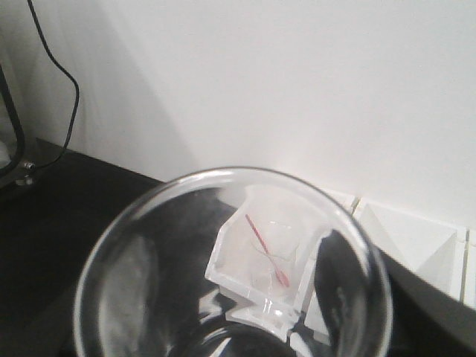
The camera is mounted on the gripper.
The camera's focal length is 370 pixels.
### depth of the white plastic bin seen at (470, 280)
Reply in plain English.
It's 497 mm away.

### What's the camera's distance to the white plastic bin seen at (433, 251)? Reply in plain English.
Close to 565 mm.

